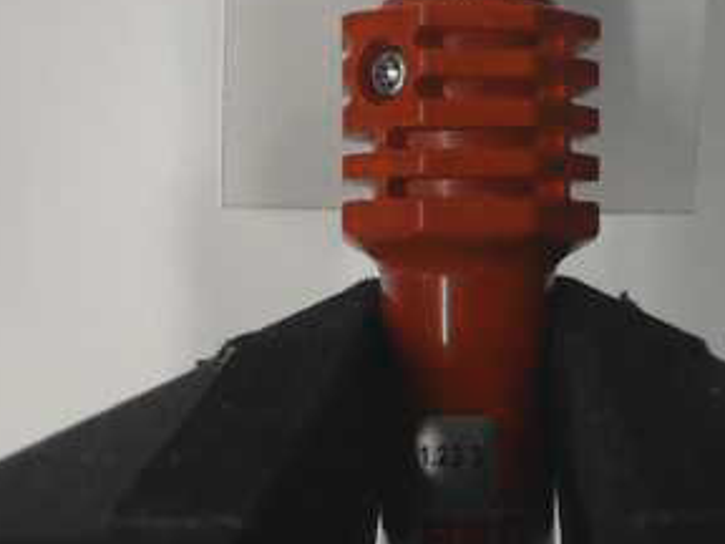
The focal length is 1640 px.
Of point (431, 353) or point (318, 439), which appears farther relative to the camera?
point (431, 353)

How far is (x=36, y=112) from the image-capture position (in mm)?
199

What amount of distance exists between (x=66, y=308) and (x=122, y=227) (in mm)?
12

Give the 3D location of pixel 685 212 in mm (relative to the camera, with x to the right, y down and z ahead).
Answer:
(38, -7, 191)

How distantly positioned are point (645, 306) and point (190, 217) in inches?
2.31

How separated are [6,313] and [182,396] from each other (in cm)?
9.9

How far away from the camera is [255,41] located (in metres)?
0.188

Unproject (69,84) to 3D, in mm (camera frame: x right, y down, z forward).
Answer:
(-35, -22, 198)

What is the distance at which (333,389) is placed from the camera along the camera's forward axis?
0.114m

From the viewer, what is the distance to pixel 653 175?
0.628 ft

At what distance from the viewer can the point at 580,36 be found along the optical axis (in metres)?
0.152

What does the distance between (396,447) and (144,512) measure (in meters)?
0.065

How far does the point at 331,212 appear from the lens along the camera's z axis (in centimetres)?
20.3

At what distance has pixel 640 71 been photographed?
7.48 inches

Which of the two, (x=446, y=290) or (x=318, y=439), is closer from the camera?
(x=318, y=439)

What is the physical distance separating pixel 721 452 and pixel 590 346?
1.18 inches

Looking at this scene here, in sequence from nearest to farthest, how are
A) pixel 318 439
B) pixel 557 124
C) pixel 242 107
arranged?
pixel 318 439
pixel 557 124
pixel 242 107

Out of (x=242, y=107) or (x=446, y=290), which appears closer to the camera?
(x=446, y=290)

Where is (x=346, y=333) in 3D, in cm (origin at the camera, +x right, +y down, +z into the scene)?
(-0.1, 0.5, 12.9)

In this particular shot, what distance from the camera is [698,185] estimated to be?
20.6cm

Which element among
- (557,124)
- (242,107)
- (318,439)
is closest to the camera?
(318,439)

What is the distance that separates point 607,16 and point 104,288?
69 millimetres

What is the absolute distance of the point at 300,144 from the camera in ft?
0.620
